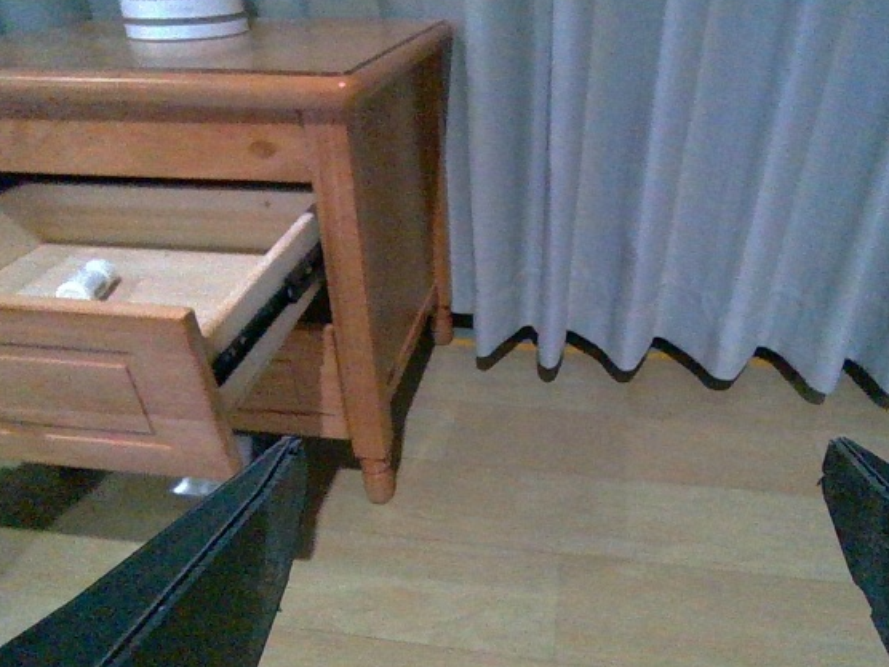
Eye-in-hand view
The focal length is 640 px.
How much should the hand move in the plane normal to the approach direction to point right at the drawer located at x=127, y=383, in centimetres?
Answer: Shift 25.3cm left and 16.8cm down.
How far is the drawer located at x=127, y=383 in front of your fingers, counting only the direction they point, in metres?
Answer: Estimated 0.253m.
